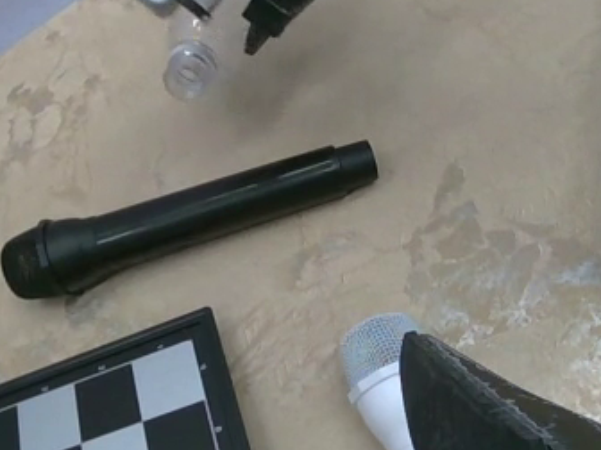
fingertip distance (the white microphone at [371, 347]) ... 8in
